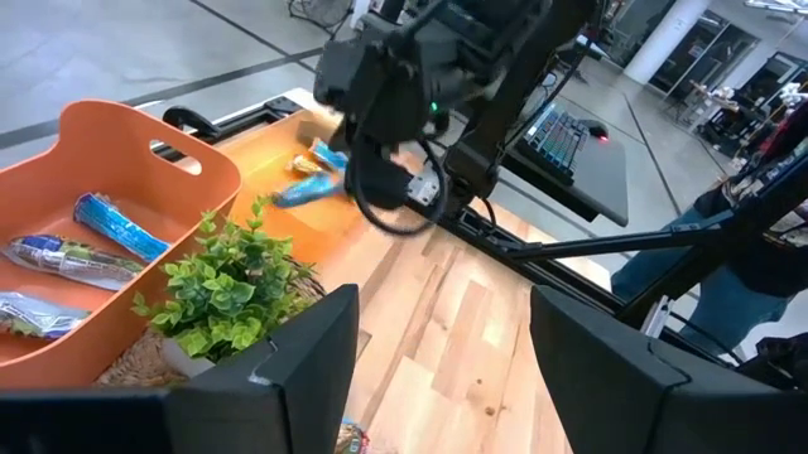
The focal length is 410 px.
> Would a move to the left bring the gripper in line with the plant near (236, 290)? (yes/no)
Yes
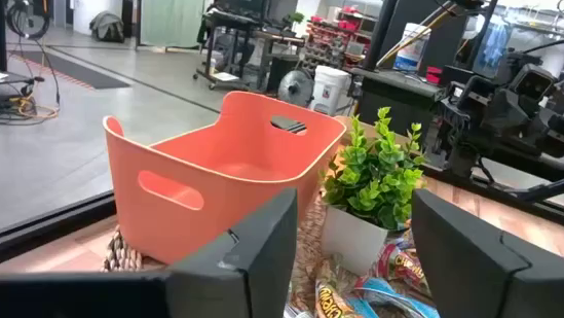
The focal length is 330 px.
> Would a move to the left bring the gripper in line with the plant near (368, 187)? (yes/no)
No
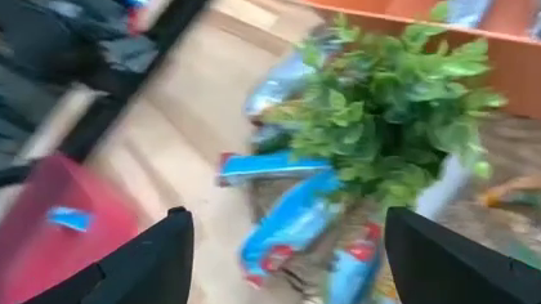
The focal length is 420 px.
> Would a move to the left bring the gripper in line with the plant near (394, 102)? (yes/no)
No
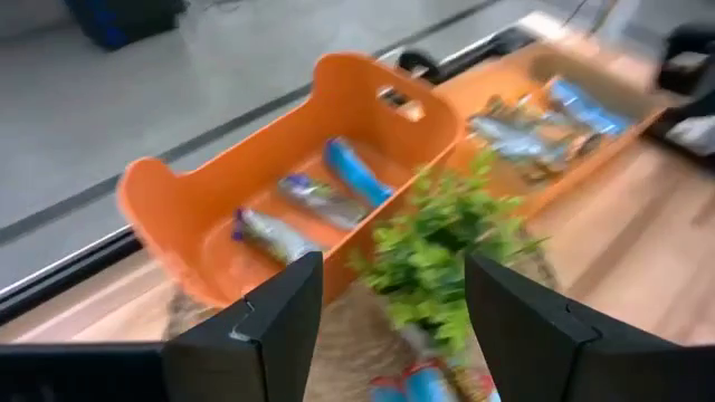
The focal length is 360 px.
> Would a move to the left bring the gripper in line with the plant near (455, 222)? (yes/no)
No
